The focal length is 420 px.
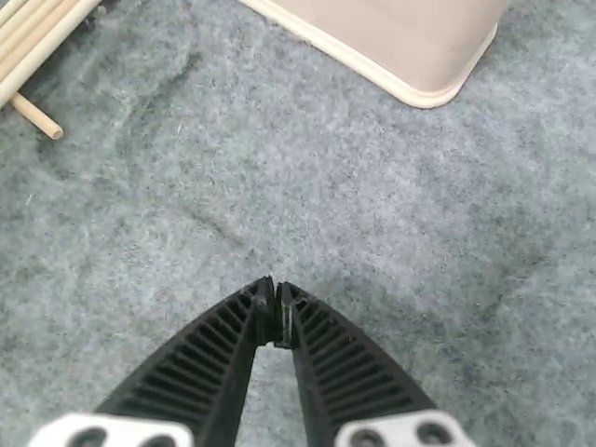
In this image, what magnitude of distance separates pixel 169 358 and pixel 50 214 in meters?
0.098

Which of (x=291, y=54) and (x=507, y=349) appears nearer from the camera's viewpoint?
(x=507, y=349)

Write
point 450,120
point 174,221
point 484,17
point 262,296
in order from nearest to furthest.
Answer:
point 262,296
point 484,17
point 174,221
point 450,120

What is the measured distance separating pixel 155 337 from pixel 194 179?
6.2 cm

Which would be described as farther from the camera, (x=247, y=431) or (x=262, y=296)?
(x=247, y=431)

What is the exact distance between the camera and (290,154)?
176mm

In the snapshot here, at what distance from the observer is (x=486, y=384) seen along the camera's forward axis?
0.501 feet

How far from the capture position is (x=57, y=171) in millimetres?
164

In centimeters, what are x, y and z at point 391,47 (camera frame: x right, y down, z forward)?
(3.4, -7.2, 17.1)

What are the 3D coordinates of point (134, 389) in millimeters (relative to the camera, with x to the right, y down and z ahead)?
(-35, 33, 84)

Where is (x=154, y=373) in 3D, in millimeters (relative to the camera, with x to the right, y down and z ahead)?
(-32, 31, 88)

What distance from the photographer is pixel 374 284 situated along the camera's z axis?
162mm

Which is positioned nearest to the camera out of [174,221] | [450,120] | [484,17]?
[484,17]

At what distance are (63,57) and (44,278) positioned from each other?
0.096m

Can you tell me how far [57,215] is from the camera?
0.521ft

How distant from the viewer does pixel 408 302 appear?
0.528 ft

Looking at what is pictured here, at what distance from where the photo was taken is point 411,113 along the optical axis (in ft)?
0.613

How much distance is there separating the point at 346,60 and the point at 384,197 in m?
0.065

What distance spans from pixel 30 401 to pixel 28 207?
7.0 cm

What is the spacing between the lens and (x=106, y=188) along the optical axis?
16.4 cm

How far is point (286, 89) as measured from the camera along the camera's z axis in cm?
18.5

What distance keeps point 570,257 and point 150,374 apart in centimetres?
16.3
